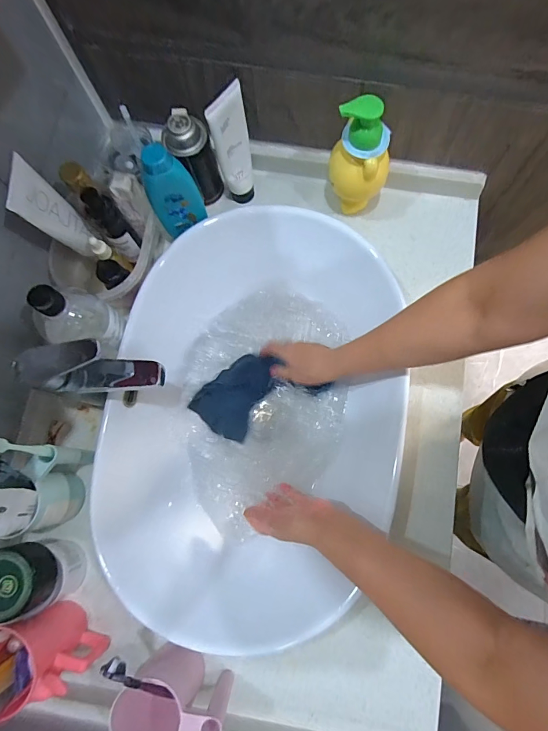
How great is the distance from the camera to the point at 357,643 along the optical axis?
17.69 inches

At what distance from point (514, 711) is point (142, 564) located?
0.407 metres

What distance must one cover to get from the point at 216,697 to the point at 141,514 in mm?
240

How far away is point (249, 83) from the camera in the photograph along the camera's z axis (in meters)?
0.522

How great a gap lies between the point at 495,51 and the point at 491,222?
0.859ft

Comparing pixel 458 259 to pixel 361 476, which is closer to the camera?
pixel 361 476

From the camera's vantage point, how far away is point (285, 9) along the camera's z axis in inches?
17.16

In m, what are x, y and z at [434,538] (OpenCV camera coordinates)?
(0.219, 0.236, 0.469)

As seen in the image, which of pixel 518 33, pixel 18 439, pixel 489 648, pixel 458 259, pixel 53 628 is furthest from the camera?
pixel 458 259

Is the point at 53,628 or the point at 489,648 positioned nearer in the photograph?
the point at 489,648

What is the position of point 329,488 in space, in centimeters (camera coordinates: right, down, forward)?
(8.4, 18.4, 52.8)

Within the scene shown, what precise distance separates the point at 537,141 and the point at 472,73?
13.9 centimetres

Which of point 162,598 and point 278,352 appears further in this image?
point 278,352

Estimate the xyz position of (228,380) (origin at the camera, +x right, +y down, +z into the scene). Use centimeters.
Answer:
(-6.8, 2.8, 58.8)

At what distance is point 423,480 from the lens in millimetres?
498

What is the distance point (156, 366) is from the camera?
0.444 metres

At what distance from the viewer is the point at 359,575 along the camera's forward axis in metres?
0.364

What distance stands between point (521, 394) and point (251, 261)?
422 mm

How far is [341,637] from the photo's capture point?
17.81 inches

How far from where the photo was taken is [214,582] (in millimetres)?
467

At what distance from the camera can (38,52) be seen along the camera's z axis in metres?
0.504

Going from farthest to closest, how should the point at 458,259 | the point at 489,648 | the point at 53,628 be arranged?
1. the point at 458,259
2. the point at 53,628
3. the point at 489,648

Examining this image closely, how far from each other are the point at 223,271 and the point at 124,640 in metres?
0.535
